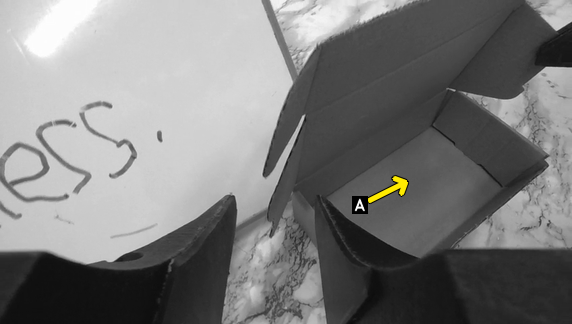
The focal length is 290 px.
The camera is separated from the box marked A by 0.274 meters.
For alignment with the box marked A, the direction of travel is right.
